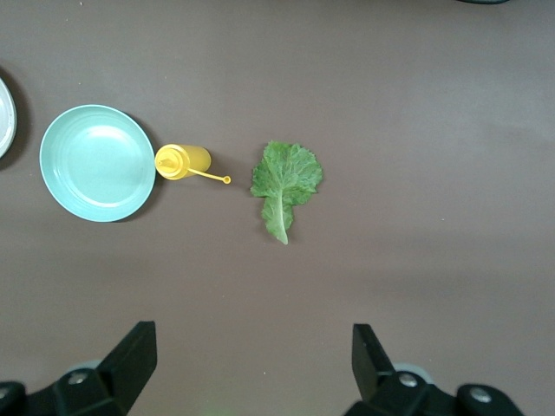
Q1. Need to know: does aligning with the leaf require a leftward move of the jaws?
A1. no

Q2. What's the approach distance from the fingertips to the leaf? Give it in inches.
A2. 16.5 inches

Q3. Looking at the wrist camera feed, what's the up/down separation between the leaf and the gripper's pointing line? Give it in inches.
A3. 2.9 inches up

